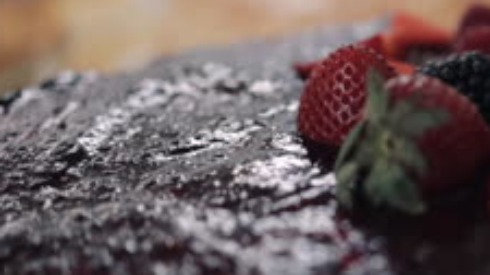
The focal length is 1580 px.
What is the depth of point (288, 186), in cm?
38.4
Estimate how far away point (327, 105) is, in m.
0.39
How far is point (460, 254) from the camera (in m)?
0.35
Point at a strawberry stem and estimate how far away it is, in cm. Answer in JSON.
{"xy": [386, 151], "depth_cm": 35.5}
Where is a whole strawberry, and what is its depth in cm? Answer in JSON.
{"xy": [412, 145], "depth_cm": 35.2}
